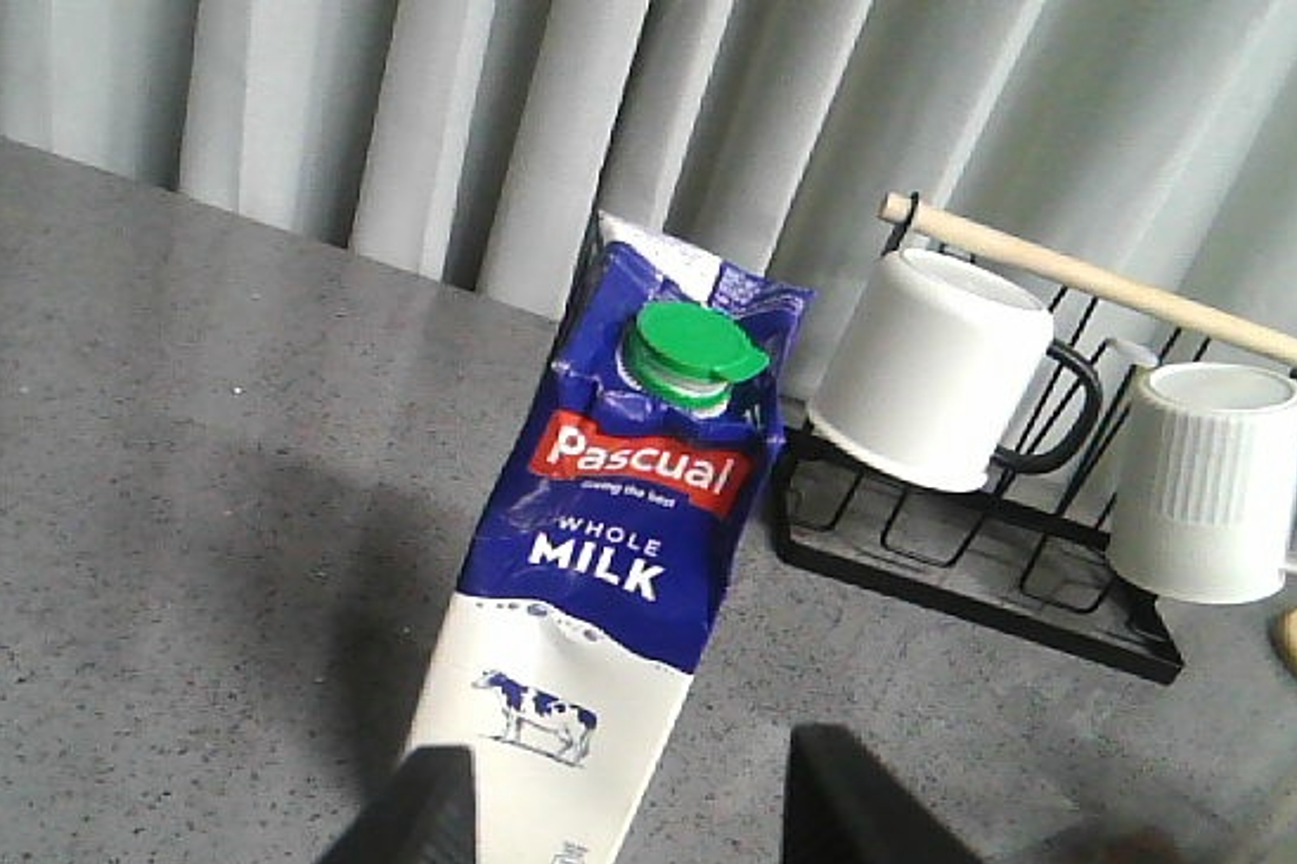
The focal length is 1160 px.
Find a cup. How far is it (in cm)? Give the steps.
Position in the image: (1208, 531)
Opposite edges: (1225, 601), (1259, 367)
Apparent size = √((1259 - 1225)² + (601 - 367)²) = 236 px
True size ≈ 11.6 cm
Distance = focal length · true size / apparent size = 1160 · 11.6 / 236 = 57.0 cm
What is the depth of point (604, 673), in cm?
33.1
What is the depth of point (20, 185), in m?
0.656
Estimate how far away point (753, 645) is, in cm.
53.5
